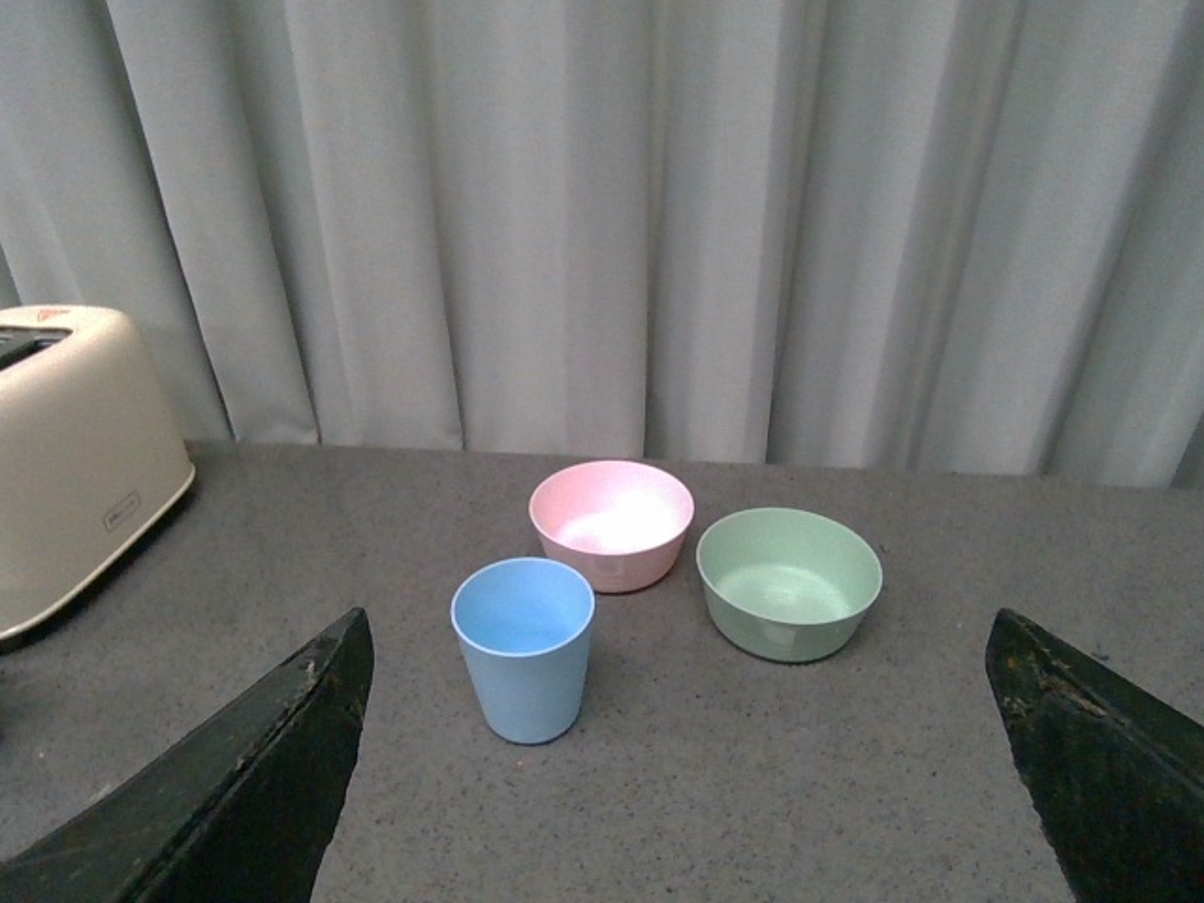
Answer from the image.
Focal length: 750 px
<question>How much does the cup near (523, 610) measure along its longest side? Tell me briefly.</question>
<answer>Taking its longest dimension, the cup near (523, 610) measures about 102 millimetres.</answer>
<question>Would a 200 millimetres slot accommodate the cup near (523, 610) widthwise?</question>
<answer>yep</answer>
